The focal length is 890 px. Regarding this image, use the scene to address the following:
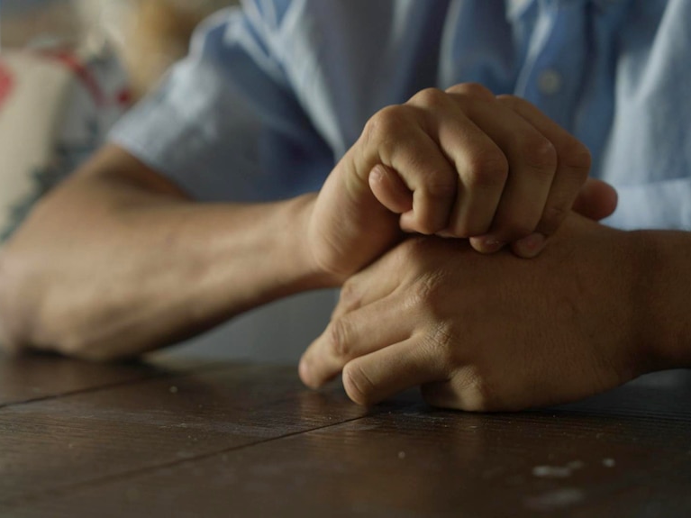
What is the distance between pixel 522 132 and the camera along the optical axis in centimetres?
45

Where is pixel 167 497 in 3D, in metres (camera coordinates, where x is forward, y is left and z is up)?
(0.29, 0.06, -0.08)

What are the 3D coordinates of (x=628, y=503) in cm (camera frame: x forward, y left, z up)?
(28, -9, -8)

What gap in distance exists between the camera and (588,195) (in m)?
0.51

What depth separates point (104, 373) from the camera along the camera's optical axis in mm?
658

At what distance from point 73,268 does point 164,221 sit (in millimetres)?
105

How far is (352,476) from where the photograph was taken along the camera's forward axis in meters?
0.32

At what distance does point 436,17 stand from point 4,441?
533 millimetres

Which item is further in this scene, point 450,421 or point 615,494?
point 450,421

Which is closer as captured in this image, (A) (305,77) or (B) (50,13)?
(A) (305,77)

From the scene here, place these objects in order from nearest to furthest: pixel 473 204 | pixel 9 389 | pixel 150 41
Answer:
1. pixel 473 204
2. pixel 9 389
3. pixel 150 41

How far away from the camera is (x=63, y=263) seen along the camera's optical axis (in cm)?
78

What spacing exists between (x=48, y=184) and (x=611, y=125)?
77 cm

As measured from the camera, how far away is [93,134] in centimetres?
124

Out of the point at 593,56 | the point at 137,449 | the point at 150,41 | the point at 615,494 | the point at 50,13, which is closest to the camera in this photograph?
the point at 615,494

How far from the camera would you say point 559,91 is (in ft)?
2.32

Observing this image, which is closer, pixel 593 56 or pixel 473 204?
pixel 473 204

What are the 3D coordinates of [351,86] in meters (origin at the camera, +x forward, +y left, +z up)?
(0.78, -0.01, 0.15)

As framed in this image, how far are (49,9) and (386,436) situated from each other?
2.01 m

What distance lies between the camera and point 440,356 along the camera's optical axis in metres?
0.45

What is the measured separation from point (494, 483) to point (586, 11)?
19.9 inches

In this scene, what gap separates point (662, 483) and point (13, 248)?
69cm

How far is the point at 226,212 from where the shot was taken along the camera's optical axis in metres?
0.67
